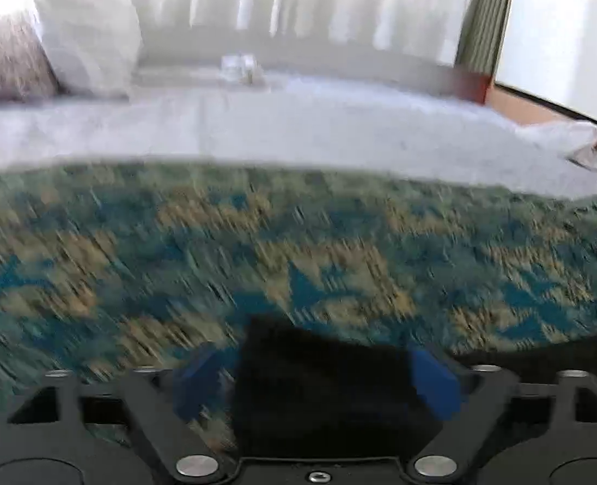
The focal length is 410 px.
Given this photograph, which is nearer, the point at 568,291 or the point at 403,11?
the point at 568,291

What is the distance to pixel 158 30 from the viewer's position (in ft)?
4.28

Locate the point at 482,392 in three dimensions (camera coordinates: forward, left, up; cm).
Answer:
(8.3, -4.2, -3.5)

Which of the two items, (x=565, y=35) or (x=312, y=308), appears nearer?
(x=312, y=308)

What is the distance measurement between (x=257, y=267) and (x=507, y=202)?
42.6 centimetres

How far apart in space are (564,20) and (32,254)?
1.62 metres

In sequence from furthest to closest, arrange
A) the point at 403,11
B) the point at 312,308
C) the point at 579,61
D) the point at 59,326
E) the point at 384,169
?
the point at 403,11 → the point at 579,61 → the point at 384,169 → the point at 312,308 → the point at 59,326

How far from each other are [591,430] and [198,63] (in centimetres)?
157.1

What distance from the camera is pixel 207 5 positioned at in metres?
1.30

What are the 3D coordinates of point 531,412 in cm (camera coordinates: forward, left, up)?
(7.8, -5.4, -4.0)

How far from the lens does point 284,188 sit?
0.46 meters

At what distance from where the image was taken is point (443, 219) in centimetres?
45.2

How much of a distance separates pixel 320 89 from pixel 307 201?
33.71 inches

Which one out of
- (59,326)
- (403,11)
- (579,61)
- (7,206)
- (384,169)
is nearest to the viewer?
(59,326)

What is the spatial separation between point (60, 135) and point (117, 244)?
0.36 m

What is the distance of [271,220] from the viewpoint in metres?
0.38

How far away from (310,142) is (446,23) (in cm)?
131.9

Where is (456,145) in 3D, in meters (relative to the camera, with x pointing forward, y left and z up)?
(0.798, -0.330, 0.207)

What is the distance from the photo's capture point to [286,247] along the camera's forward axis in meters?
0.35

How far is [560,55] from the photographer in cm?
112.1

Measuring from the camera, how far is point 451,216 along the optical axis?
1.529 ft

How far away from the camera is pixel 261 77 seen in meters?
1.12

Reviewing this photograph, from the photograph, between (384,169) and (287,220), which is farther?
(384,169)
